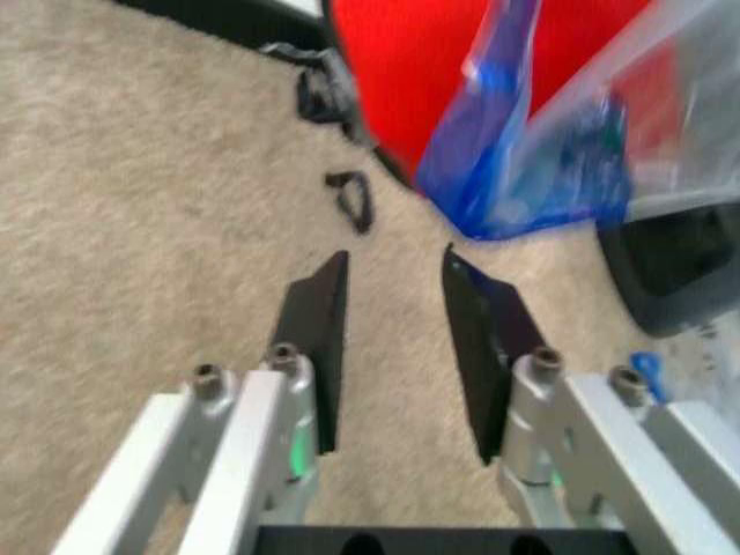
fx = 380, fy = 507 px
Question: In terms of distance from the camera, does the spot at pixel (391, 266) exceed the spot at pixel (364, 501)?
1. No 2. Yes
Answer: 2

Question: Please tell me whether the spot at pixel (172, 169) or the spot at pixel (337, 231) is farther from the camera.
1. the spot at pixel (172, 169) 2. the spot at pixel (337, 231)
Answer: 2

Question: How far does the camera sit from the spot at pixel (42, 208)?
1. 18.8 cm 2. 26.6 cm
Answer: 2

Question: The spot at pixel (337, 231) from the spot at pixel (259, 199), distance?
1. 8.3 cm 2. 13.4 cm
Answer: 1

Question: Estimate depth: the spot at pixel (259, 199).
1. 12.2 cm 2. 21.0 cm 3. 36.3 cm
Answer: 3

